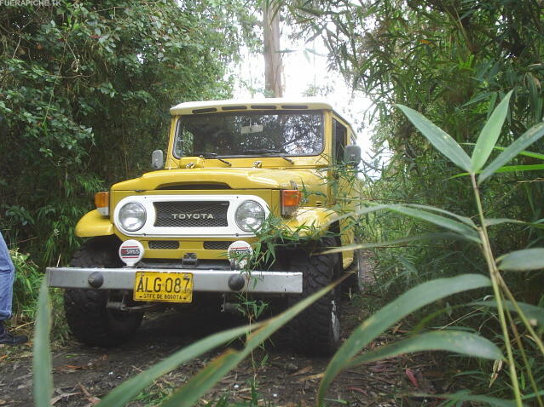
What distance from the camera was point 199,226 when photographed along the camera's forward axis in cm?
279

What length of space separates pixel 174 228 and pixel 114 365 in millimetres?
934

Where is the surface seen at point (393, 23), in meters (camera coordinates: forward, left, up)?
(2.56, -0.69, 1.03)

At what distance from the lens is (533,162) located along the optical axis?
6.18 ft

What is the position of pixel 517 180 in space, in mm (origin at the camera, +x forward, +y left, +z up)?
(1843, -1008, 96)

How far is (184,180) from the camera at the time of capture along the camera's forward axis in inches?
111

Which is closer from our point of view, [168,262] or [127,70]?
[168,262]

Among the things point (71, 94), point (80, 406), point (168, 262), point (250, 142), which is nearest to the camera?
point (80, 406)

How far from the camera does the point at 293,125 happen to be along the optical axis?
3.60 meters

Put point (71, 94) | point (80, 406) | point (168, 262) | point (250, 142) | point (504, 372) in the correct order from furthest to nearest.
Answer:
1. point (71, 94)
2. point (250, 142)
3. point (168, 262)
4. point (80, 406)
5. point (504, 372)

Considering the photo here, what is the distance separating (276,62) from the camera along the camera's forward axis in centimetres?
1168

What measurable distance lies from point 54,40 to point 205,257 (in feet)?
9.01

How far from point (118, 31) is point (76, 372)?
132 inches

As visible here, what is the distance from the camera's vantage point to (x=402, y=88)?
2459 millimetres

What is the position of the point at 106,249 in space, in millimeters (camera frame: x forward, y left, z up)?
(3035, 1123, -309)

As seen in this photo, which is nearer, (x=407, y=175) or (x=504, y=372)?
(x=504, y=372)

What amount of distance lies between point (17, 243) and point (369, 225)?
3.57 metres

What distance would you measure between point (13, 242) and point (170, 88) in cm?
250

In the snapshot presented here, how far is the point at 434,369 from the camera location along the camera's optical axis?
8.03 feet

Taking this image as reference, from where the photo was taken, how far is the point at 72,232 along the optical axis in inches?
180

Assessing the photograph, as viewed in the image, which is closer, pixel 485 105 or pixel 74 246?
pixel 485 105

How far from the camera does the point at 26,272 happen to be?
157 inches

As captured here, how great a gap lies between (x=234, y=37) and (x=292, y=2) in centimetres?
450
